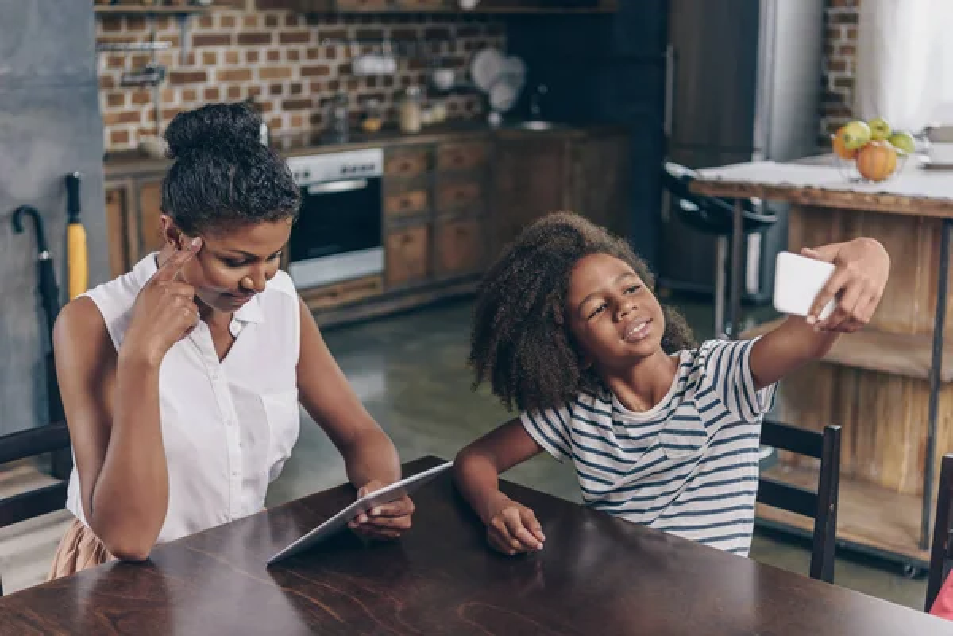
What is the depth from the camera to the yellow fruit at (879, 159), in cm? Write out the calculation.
Opposite edges: (855, 161), (898, 161)
Real span across the view ~ 12.0 cm
Span in pixels = 898 - 855 = 43 px
Focal length ~ 1240 px
Depth = focal length * real span / span in pixels = 1240 * 12.0 / 43 = 346.0 cm
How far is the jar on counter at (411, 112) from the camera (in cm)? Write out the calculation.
Opposite edges: (410, 85), (410, 133)
Real span across the view ~ 26.0 cm
Span in pixels = 133 - 85 = 48 px
Depth = focal length * real span / span in pixels = 1240 * 26.0 / 48 = 671.7 cm
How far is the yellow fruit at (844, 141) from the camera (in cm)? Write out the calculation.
Opposite edges: (847, 123), (847, 159)
Real span across the view ~ 10.4 cm
Span in pixels = 159 - 123 = 36 px
Depth = focal length * real span / span in pixels = 1240 * 10.4 / 36 = 358.2 cm
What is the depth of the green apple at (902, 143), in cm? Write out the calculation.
Opposite edges: (889, 142), (915, 142)
Real span across the view ~ 7.3 cm
Span in pixels = 915 - 889 = 26 px
Depth = focal length * real span / span in pixels = 1240 * 7.3 / 26 = 348.2 cm
